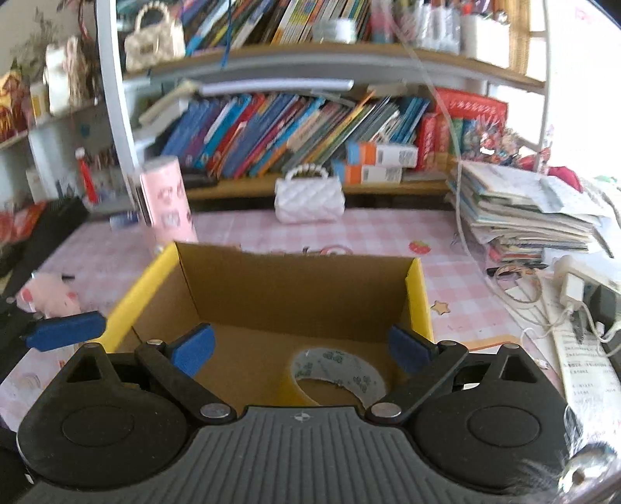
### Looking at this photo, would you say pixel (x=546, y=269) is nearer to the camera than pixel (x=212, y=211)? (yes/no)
yes

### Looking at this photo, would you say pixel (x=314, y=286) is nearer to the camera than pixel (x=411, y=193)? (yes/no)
yes

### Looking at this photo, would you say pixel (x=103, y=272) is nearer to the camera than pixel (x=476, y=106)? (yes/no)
yes

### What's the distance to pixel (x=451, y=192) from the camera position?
about 554mm

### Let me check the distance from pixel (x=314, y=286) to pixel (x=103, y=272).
about 408mm

